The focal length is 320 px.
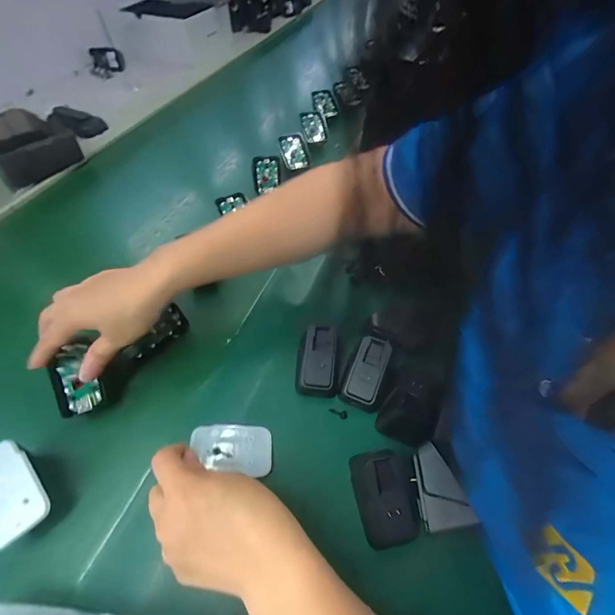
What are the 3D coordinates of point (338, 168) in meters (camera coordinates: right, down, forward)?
(0.027, -0.124, 0.290)

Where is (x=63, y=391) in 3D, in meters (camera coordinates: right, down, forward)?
(-0.228, 0.079, 0.302)

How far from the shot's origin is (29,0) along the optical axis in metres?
0.573

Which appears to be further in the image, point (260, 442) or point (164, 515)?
point (260, 442)

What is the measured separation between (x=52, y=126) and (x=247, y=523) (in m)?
0.693

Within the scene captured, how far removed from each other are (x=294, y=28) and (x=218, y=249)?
43.61 inches

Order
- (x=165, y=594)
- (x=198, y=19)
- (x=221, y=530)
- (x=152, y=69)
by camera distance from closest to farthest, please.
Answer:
(x=221, y=530)
(x=165, y=594)
(x=198, y=19)
(x=152, y=69)

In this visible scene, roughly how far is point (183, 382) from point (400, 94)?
2.321ft

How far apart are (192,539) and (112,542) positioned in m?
0.113

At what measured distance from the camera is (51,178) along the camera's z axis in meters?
0.495

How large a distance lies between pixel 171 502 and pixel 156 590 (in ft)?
0.303

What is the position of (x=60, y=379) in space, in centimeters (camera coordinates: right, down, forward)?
(-23.3, 6.8, 30.5)

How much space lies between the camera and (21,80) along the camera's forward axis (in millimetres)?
641

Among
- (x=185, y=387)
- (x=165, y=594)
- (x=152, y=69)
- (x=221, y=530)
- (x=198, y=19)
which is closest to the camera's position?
(x=221, y=530)

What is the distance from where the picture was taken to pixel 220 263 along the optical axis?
273 mm

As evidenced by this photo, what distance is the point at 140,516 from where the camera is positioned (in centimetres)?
27.2

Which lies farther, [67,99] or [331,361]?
[67,99]

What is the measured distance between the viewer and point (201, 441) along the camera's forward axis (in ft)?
0.923

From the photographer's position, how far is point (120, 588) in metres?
0.234

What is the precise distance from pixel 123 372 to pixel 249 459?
0.160m

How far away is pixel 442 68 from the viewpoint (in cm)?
68.2

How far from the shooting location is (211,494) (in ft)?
0.689

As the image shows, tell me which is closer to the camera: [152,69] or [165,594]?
[165,594]
